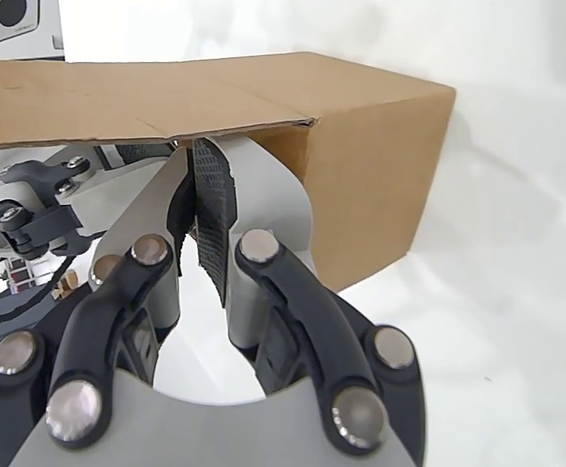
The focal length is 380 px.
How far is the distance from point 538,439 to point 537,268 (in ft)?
0.247

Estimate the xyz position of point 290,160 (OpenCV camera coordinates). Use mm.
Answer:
(1, -21, 108)

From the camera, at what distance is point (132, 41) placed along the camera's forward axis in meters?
0.339

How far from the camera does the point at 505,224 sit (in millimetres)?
154

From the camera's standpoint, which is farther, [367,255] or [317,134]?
[367,255]

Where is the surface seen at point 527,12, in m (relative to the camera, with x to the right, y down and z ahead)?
(0.081, -0.071, 0.119)

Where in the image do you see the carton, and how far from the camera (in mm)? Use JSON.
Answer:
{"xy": [365, 164], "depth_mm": 125}

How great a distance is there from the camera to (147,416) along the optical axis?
0.199 feet

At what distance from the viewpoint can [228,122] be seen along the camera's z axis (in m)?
0.089

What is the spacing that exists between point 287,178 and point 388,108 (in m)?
0.046

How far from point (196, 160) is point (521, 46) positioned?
0.379 ft

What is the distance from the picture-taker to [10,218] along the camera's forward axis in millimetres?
139

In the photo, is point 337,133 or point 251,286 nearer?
point 251,286

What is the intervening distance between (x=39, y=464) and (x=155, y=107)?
0.235 feet

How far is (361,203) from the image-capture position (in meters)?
0.135

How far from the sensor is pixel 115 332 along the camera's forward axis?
70 millimetres

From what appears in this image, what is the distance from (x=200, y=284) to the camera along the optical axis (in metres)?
0.384

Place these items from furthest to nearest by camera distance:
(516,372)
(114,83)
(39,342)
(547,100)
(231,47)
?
(231,47) → (516,372) → (547,100) → (114,83) → (39,342)
